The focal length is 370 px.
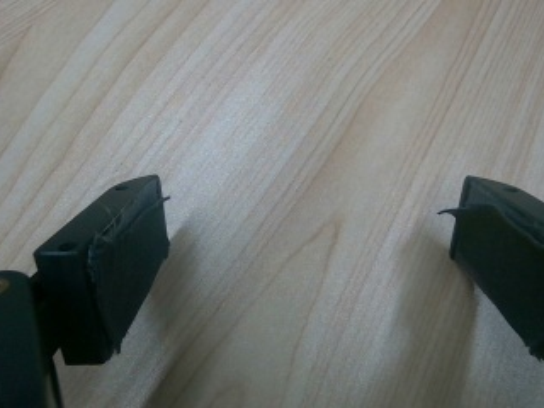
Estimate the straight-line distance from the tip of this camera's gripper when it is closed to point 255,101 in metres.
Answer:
0.042

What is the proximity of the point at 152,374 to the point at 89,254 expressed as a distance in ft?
0.139

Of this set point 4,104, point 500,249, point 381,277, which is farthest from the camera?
point 4,104

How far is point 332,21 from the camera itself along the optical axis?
0.139 meters

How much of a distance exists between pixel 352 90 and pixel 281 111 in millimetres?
26

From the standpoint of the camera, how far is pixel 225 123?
12.0cm

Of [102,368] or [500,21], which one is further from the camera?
[500,21]

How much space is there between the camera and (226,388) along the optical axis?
88 mm

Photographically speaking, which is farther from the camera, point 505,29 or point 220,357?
point 505,29

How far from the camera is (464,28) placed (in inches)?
5.37

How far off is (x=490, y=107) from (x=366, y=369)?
0.307 ft

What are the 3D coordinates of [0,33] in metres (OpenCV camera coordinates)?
(-0.101, -0.064, 0.140)

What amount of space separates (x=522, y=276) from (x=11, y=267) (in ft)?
0.402

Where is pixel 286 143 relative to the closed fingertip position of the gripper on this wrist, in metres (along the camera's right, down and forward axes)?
(-0.008, -0.021, 0.005)

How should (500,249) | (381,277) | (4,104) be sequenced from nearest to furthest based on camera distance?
1. (500,249)
2. (381,277)
3. (4,104)

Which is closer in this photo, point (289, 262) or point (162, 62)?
point (289, 262)

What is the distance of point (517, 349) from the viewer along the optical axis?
8.9 cm

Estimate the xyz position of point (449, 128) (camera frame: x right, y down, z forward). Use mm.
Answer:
(57, -24, 117)

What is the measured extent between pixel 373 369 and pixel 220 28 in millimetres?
125

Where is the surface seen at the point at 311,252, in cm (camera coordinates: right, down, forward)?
(1.1, 1.3, 10.1)

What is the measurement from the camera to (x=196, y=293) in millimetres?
97

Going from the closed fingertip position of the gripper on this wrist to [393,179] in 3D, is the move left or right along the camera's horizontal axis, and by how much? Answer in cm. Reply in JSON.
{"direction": "right", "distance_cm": 2.3}

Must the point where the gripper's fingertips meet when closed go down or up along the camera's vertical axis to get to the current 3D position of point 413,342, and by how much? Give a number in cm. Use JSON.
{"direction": "down", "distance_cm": 3.3}

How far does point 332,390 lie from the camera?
0.285ft

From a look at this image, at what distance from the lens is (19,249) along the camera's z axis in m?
0.103

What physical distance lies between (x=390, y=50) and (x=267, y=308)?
101 millimetres

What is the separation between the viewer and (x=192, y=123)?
0.393 ft
